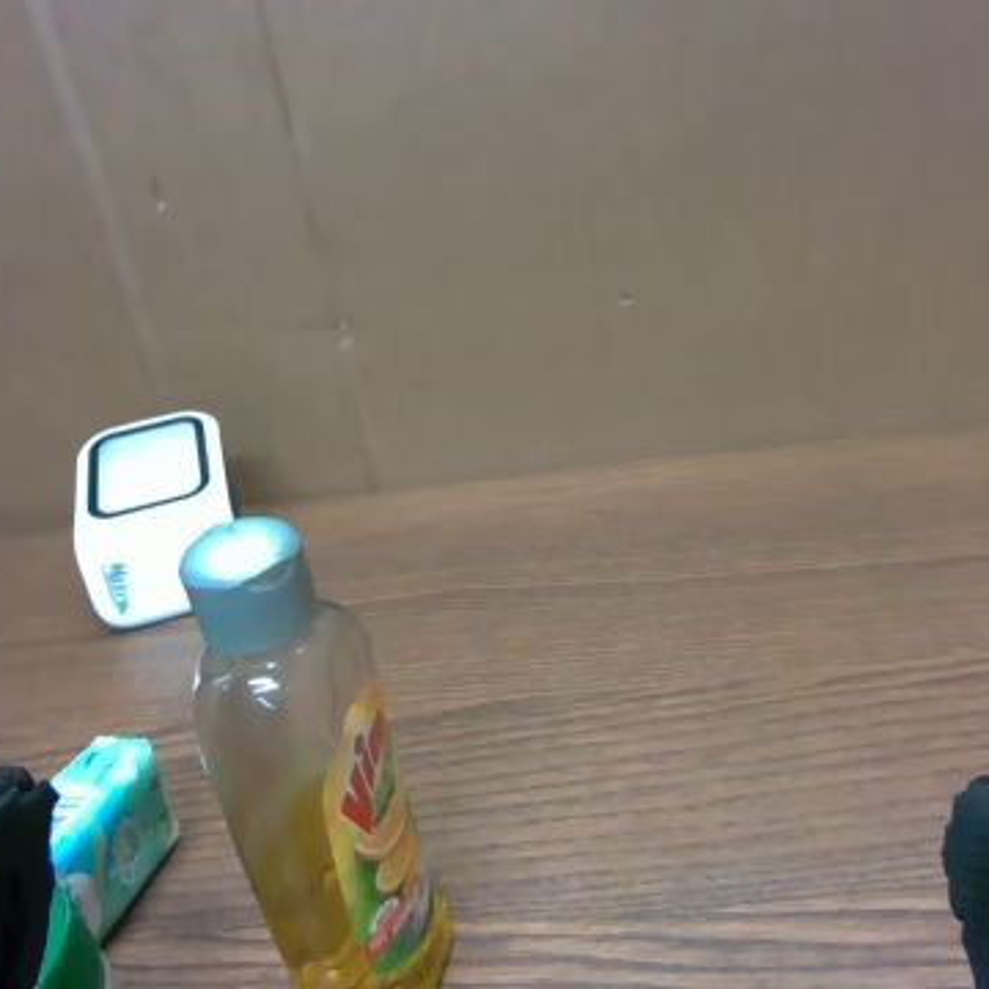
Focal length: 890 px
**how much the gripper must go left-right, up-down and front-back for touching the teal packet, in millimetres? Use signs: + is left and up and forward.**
150, -176, 167

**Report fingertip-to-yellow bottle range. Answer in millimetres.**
147

